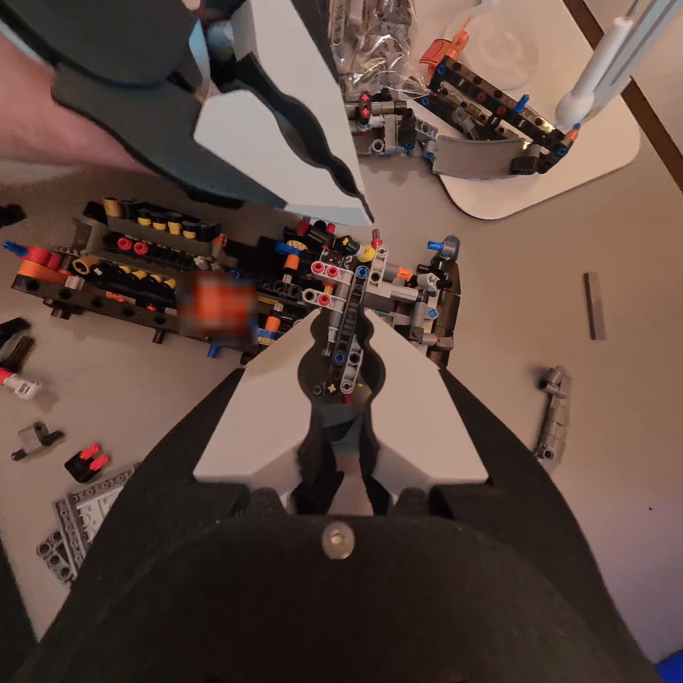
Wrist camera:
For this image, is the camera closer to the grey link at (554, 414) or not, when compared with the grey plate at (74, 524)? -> no
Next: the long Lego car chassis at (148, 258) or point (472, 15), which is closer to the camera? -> the long Lego car chassis at (148, 258)
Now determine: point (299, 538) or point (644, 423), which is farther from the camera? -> point (644, 423)
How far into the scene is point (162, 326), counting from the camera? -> about 152 mm
